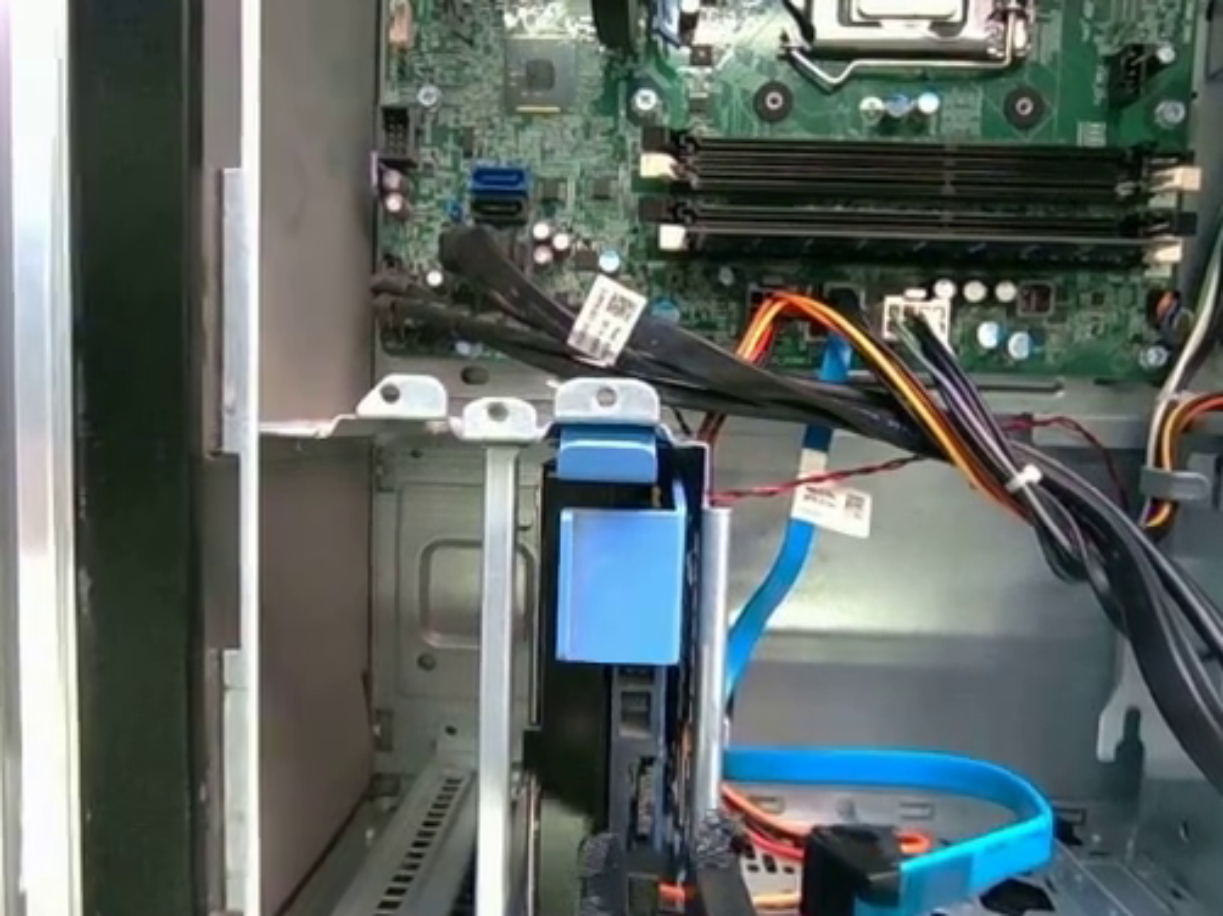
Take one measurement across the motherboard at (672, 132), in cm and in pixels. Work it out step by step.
Physical span ≈ 24.2 cm
Edge pixels: (381, 127), (1187, 142)
Span in pixels = sqrt((1187 - 381)^2 + (142 - 127)^2) = 806 px
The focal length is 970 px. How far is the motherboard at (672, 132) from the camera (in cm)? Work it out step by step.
Depth = focal length * physical span / span in pixels = 970 * 24.2 / 806 = 29.1 cm
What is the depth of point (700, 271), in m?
0.29
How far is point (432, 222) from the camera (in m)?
0.30
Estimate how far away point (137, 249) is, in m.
0.14
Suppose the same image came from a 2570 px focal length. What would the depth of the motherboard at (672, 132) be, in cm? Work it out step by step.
Depth = focal length * physical span / span in pixels = 2570 * 24.2 / 806 = 77.2 cm
